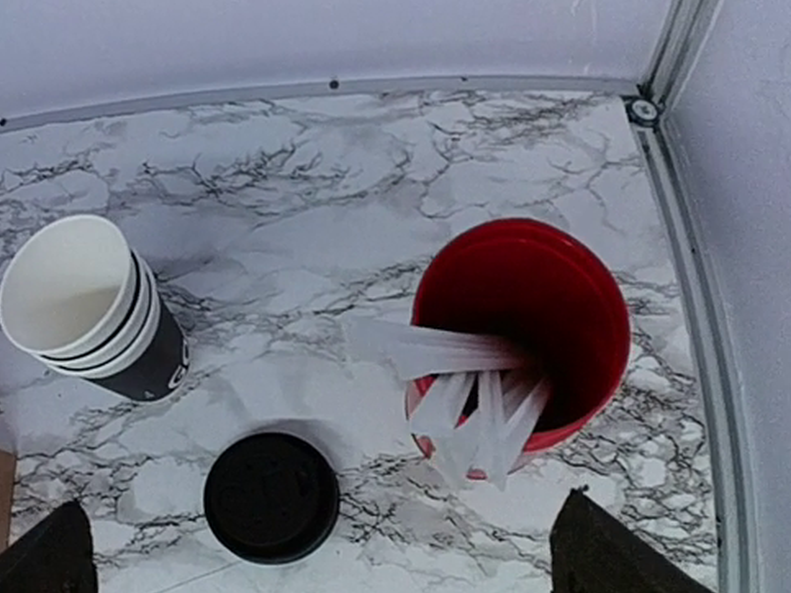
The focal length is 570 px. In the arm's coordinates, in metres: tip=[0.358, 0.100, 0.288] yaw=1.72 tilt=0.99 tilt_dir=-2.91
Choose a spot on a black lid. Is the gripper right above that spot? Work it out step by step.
Black lid: pixel (271, 492)
Spot straight below the gripper: (377, 550)
Offset right in the picture: about -0.064 m
Offset up in the picture: about 0.038 m
Picture right, in the arm's axes = (cos(yaw), sin(yaw)) = (cos(1.72), sin(1.72)) = (-0.149, 0.989)
Picture up, in the arm's axes = (-sin(yaw), cos(yaw)) = (-0.989, -0.149)
Move = offset right * picture right + offset up * picture up = -0.064 * (-0.149, 0.989) + 0.038 * (-0.989, -0.149) = (-0.028, -0.069) m
Target = tip + move = (0.358, 0.100) + (-0.028, -0.069) = (0.330, 0.031) m
Distance to move = sqrt((-0.028)^2 + (-0.069)^2) = 0.074 m
Lined up (within 0.02 m)? 0.074 >= 0.02, so no
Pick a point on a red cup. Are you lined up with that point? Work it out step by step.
Red cup: pixel (518, 279)
Spot straight below the gripper: (377, 550)
Offset right in the picture: about 0.089 m
Offset up in the picture: about 0.135 m
Picture right, in the arm's axes = (cos(yaw), sin(yaw)) = (cos(1.72), sin(1.72)) = (-0.149, 0.989)
Picture up, in the arm's axes = (-sin(yaw), cos(yaw)) = (-0.989, -0.149)
Move = offset right * picture right + offset up * picture up = 0.089 * (-0.149, 0.989) + 0.135 * (-0.989, -0.149) = (-0.147, 0.068) m
Target = tip + move = (0.358, 0.100) + (-0.147, 0.068) = (0.211, 0.168) m
Distance to move = sqrt((-0.147)^2 + 0.068^2) = 0.162 m
Lined up (within 0.02 m)? 0.162 >= 0.02, so no
